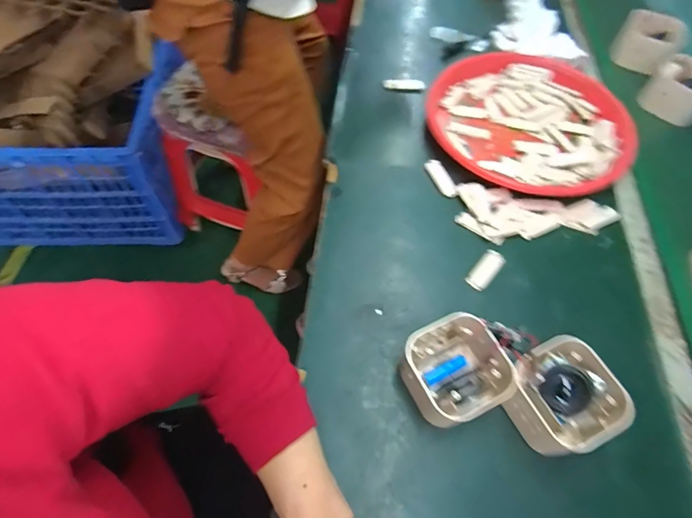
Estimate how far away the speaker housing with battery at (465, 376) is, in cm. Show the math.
Edge pixels: (429, 323), (480, 415)
Physical size ≈ 10.5 cm
Apparent size = √((480 - 429)² + (415 - 323)²) = 105 px
Focal length ≈ 410 px
Depth = focal length · physical size / apparent size = 410 · 10.5 / 105 = 41.0 cm
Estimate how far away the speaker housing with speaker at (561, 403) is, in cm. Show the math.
Edge pixels: (532, 348), (599, 447)
Physical size ≈ 11.7 cm
Apparent size = √((599 - 532)² + (447 - 348)²) = 120 px
Depth = focal length · physical size / apparent size = 410 · 11.7 / 120 = 40.0 cm
